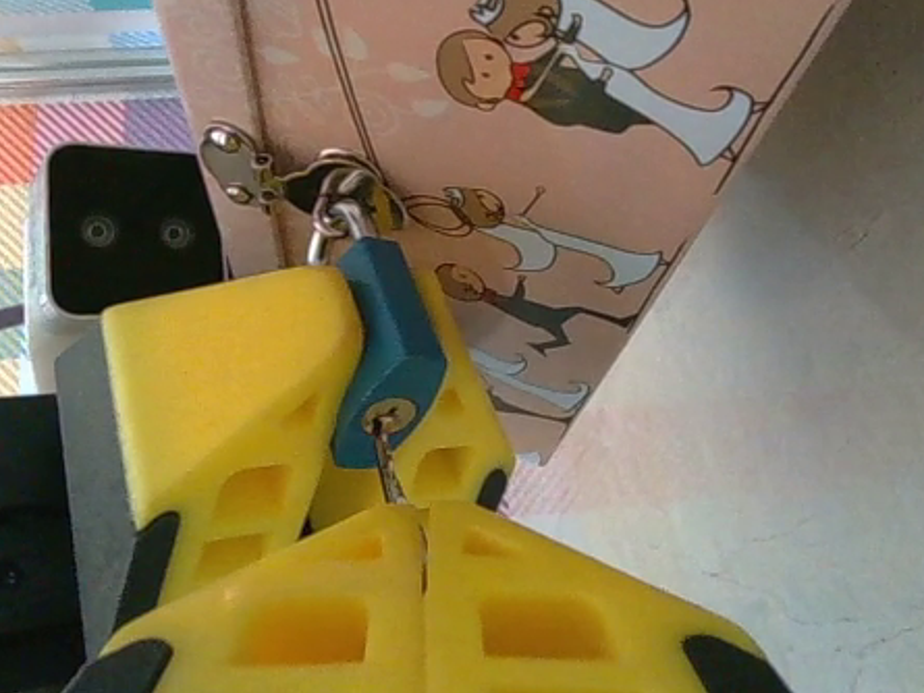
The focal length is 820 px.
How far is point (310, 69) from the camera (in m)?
0.118
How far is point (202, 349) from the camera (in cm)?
11.4
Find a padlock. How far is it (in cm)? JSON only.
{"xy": [403, 362], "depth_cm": 10.6}
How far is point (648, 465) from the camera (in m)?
0.347
